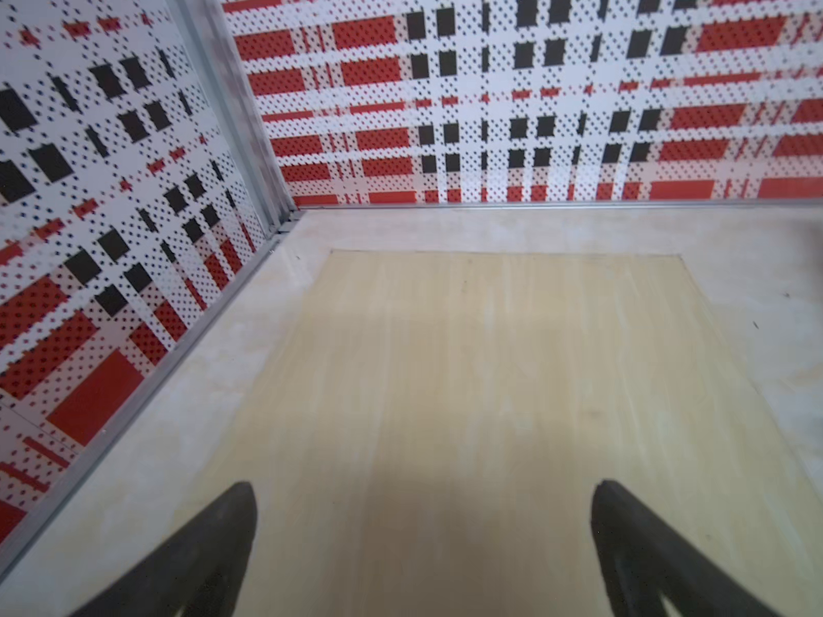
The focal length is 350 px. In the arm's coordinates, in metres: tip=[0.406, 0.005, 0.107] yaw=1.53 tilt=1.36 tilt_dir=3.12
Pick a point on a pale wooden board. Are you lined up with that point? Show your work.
Pale wooden board: pixel (466, 384)
Where the gripper would land if it went straight down: (444, 599)
Gap right in the image ≈ 0.021 m
Gap up in the image ≈ 0.106 m
Image right, in the arm's axes = (cos(yaw), sin(yaw)) = (cos(1.53), sin(1.53)) = (0.041, 0.999)
Image up, in the arm's axes = (-sin(yaw), cos(yaw)) = (-0.999, 0.041)
Move = gap right · image right + gap up · image up = 0.021 · (0.041, 0.999) + 0.106 · (-0.999, 0.041) = (-0.105, 0.025) m
New position = tip + move = (0.406, 0.005) + (-0.105, 0.025) = (0.301, 0.030) m
Length of the move = √((-0.105)² + 0.025²) = 0.108 m
Lined up (within 0.02 m)? 0.108 ≥ 0.02, so no
